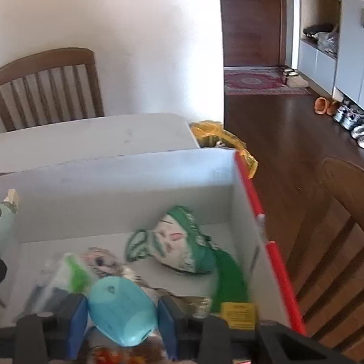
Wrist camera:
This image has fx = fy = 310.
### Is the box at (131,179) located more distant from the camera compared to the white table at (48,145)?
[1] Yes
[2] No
2

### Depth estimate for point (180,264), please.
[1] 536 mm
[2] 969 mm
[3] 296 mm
3

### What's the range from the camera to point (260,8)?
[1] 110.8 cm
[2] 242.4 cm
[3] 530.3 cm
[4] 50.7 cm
2

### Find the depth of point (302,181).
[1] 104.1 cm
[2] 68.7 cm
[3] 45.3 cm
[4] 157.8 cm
4

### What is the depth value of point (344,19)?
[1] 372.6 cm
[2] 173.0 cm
2

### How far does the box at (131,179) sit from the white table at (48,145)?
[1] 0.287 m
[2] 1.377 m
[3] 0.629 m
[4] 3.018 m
1

